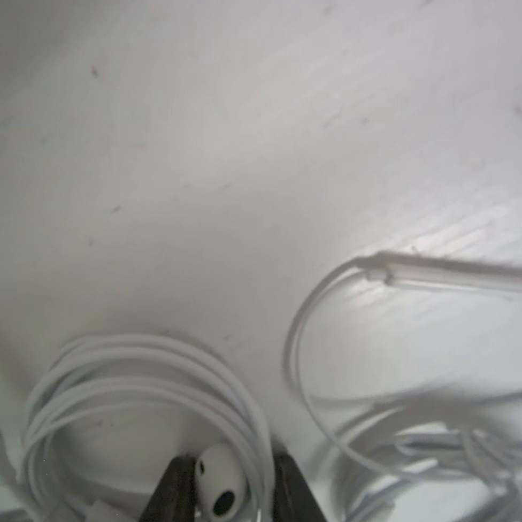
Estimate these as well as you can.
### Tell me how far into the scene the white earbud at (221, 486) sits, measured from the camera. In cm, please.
Depth: 8.5 cm.

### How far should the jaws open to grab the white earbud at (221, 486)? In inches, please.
That'd be about 0.5 in.

